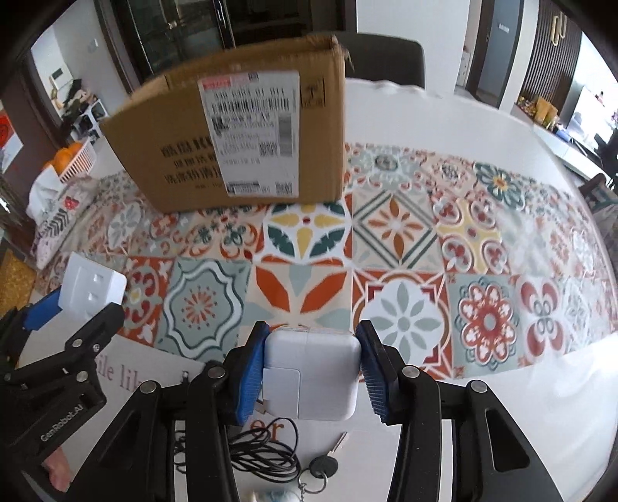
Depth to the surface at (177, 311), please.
0.203 metres

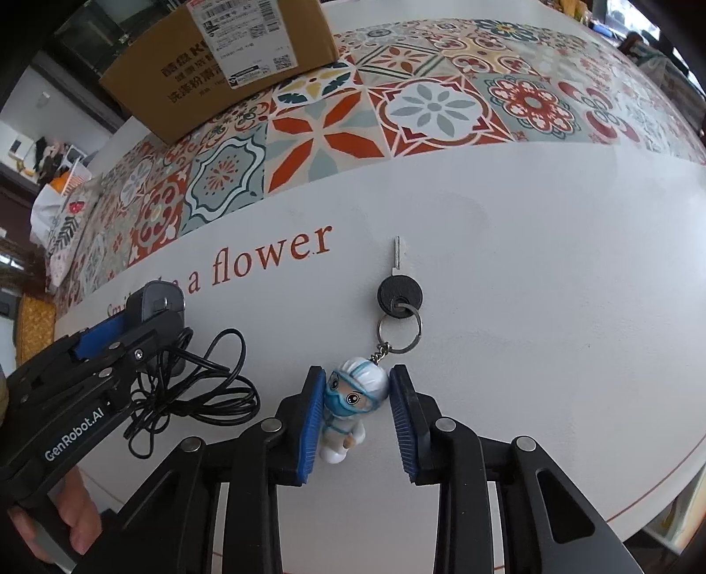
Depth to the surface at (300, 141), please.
0.181 metres

